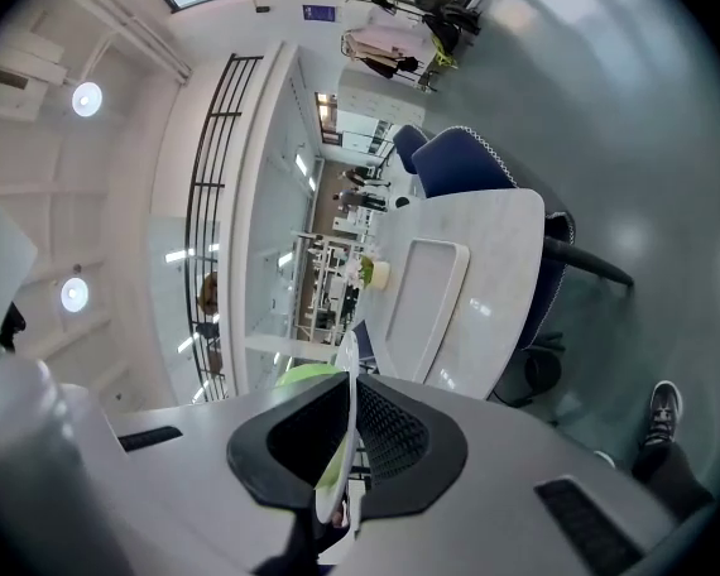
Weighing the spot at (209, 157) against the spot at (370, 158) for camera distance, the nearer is the spot at (209, 157).
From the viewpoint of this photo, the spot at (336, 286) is 3.10 m away.
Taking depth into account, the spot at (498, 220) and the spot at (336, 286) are 2.90 m apart.
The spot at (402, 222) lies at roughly 0.74 m from the camera.
